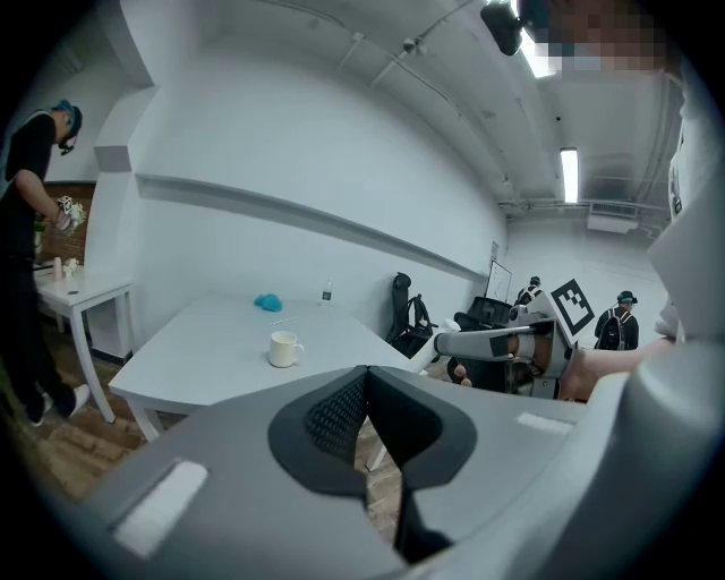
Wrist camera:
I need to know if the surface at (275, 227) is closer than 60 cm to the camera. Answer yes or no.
no
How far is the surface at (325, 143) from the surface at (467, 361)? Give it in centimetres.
168.0 cm
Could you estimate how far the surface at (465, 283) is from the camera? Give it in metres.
2.724 m
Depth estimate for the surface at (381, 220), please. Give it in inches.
61.2 in
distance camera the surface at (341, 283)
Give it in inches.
63.4 in
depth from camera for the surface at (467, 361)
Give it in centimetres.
19.5 cm
